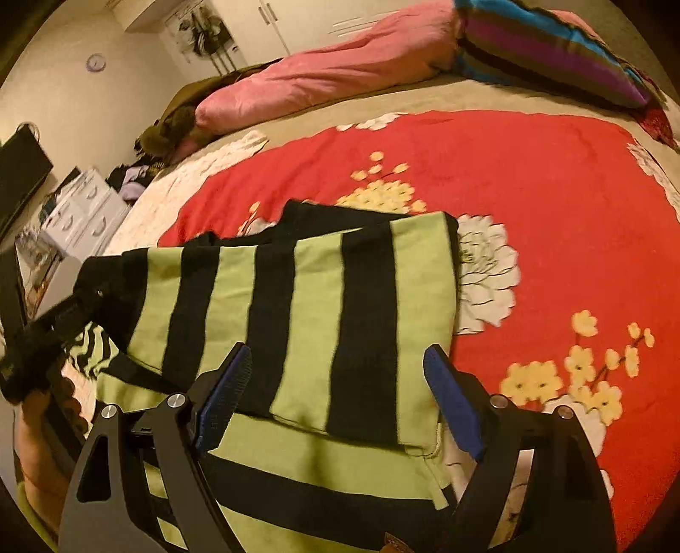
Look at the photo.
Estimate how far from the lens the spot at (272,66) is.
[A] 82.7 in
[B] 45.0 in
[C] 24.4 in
C

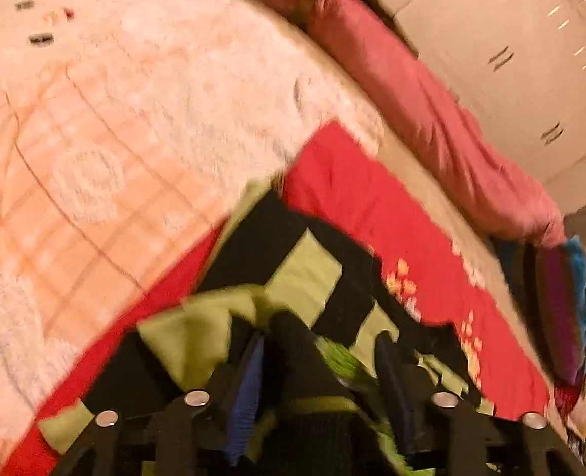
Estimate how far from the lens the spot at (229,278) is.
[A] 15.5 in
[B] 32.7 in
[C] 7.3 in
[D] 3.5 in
C

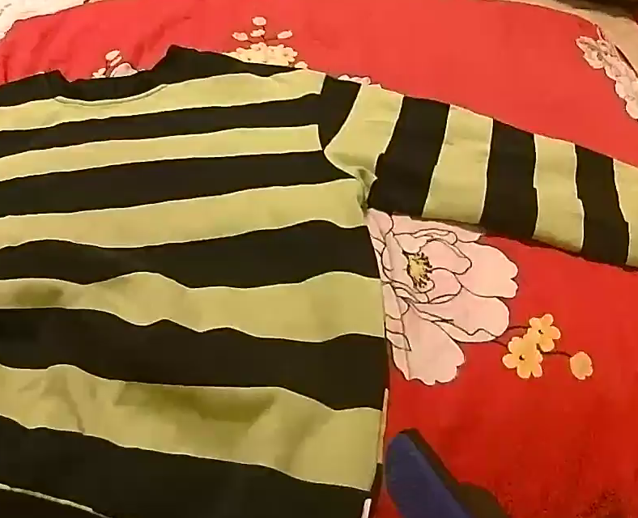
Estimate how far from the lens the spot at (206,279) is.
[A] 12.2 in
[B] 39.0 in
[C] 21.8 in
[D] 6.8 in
A

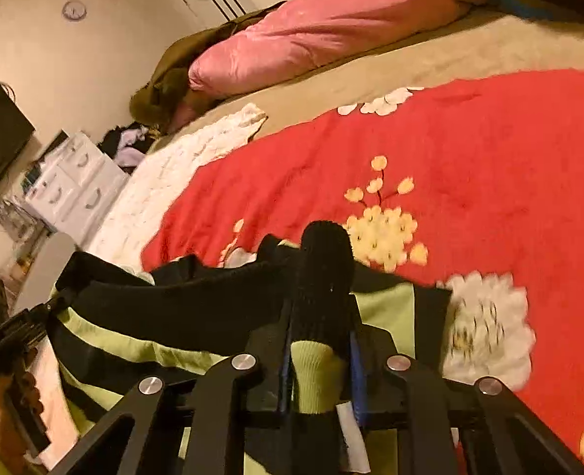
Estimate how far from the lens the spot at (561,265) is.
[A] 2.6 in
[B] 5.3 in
B

